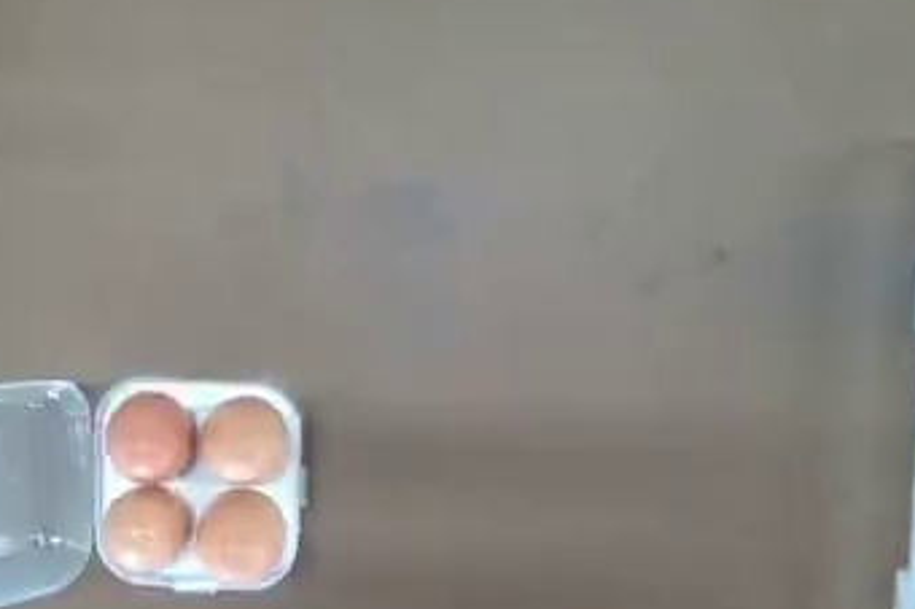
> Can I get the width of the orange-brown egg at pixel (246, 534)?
0.04 metres.
